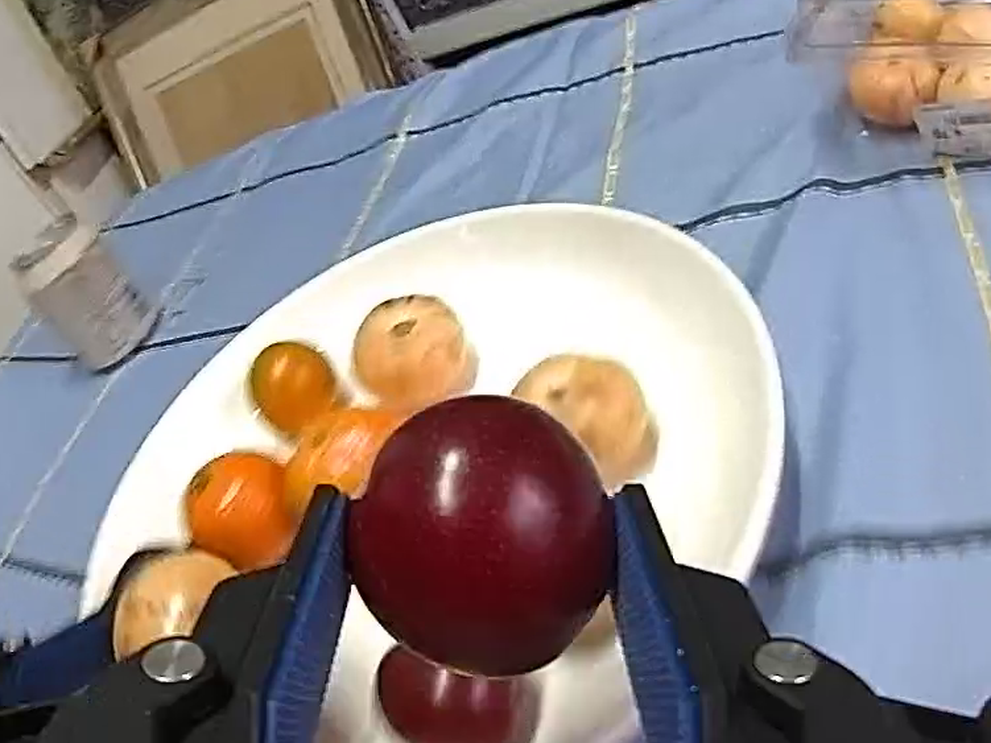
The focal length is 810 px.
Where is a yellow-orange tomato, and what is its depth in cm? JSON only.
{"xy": [293, 383], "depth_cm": 31.3}
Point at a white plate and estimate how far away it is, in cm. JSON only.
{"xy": [557, 276], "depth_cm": 31.6}
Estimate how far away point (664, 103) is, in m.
0.418
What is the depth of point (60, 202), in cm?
148.0
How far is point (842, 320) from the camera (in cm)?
25.9
